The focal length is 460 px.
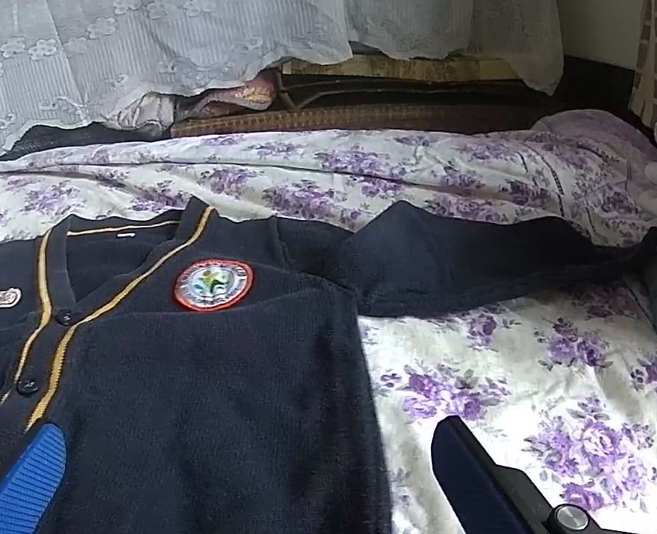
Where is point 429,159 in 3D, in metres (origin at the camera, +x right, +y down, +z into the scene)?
(0.111, -0.115, 0.475)

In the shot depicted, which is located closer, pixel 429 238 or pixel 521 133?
pixel 429 238

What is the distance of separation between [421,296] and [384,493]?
0.485ft

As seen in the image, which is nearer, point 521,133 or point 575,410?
point 575,410

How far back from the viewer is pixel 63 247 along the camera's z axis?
34.3 cm

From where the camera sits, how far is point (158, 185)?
46.4 centimetres

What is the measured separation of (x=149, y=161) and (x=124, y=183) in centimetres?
4.5

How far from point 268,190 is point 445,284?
0.712 feet

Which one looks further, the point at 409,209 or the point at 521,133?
the point at 521,133

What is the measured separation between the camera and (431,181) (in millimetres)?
448

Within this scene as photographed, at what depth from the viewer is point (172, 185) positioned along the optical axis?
461mm

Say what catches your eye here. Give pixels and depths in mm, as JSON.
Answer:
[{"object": "floral bedsheet", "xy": [579, 418], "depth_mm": 204}]

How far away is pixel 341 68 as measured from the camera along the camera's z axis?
69.3 centimetres

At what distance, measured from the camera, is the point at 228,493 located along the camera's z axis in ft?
0.52

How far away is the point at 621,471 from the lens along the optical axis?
0.17 meters

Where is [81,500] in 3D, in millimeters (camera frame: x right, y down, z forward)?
(-95, 93, 143)

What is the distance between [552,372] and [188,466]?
0.657ft

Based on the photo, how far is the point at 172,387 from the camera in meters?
0.21
